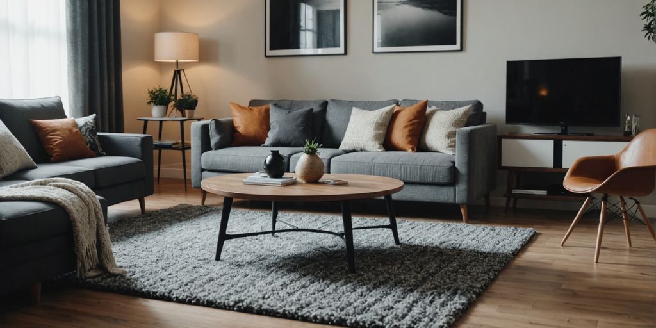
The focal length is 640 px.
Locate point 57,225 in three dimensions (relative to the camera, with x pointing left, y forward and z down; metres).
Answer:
(1.19, 2.83, 0.27)

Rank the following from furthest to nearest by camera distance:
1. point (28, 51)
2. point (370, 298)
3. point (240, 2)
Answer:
point (240, 2)
point (28, 51)
point (370, 298)

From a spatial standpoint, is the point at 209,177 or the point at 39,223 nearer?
the point at 39,223

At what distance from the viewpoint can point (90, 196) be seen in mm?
3068

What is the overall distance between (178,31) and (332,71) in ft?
5.86

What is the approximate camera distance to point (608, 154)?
4.52m

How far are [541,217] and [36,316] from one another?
3489mm

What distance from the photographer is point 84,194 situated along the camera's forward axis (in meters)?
3.04

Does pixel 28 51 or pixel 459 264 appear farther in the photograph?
pixel 28 51

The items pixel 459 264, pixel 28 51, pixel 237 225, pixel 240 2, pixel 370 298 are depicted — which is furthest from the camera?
pixel 240 2

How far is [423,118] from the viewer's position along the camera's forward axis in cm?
493

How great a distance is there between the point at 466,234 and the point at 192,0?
3.93 metres

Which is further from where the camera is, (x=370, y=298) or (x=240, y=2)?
(x=240, y=2)

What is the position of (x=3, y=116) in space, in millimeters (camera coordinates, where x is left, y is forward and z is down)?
(2148, 4246, -316)

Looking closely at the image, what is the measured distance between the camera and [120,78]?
5996 mm

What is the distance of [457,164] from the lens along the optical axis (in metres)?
4.40

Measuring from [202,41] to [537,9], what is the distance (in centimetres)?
322

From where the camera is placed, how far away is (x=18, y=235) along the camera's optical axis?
2625 millimetres

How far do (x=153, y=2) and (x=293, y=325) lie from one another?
16.3 feet

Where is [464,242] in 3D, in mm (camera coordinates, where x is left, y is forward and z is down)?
(-801, 3771, 462)

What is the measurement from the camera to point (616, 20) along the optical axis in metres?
4.83

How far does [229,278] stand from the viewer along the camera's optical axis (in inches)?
118

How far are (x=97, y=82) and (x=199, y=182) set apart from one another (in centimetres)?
138
